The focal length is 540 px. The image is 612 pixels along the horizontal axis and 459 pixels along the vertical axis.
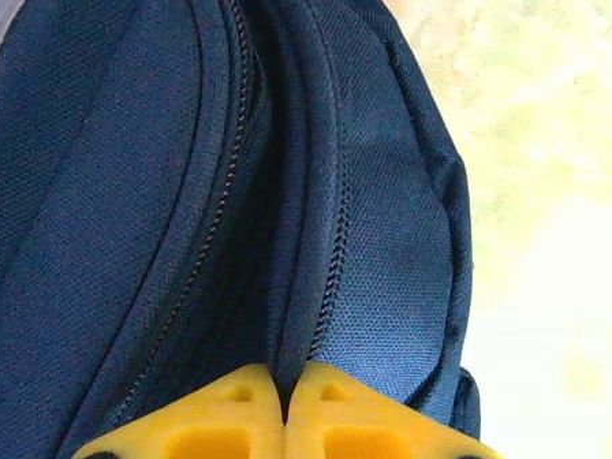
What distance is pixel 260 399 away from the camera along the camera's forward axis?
7.9 centimetres

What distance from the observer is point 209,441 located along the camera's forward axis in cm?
7.3

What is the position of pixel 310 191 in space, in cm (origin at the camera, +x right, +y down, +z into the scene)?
(0.1, -0.6, 9.2)

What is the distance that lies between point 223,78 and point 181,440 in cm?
6.0

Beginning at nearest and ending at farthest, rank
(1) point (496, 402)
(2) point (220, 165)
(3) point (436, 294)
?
(2) point (220, 165) → (3) point (436, 294) → (1) point (496, 402)

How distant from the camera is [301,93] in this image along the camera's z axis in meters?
0.10

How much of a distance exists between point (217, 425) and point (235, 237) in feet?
0.13

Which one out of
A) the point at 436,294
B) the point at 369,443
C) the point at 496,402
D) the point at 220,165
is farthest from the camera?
the point at 496,402

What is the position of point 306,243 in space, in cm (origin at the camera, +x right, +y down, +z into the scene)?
(0.0, 0.2, 9.1)

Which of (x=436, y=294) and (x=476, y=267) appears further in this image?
(x=476, y=267)

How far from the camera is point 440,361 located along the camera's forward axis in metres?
0.12

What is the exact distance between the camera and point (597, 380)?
254 mm

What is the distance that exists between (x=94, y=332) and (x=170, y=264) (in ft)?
0.06

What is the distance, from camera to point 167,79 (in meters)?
0.10

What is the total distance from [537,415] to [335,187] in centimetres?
20.7

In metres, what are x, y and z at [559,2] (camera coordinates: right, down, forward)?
(0.128, -0.115, 0.270)

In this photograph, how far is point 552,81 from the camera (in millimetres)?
266

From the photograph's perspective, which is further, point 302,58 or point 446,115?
point 446,115

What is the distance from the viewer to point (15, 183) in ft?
0.37

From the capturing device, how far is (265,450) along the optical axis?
0.07m

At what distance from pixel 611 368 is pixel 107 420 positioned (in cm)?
23.8

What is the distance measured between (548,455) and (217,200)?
0.22 meters

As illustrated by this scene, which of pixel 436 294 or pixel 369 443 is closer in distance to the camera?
pixel 369 443
